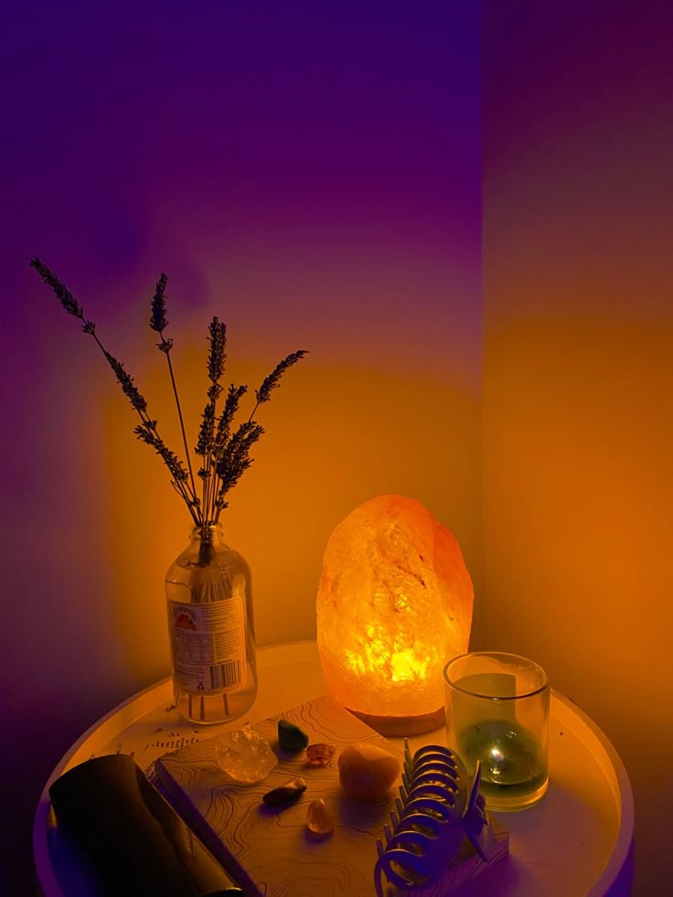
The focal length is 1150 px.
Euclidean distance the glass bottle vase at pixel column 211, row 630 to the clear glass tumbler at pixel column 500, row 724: 9 inches.
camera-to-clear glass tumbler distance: 33 inches.
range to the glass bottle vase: 35 inches.
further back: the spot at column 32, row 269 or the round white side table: The spot at column 32, row 269.
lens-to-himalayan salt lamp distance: 35 inches.
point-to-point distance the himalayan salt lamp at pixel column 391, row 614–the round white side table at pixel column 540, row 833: 8 inches.
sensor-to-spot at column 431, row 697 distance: 36 inches.
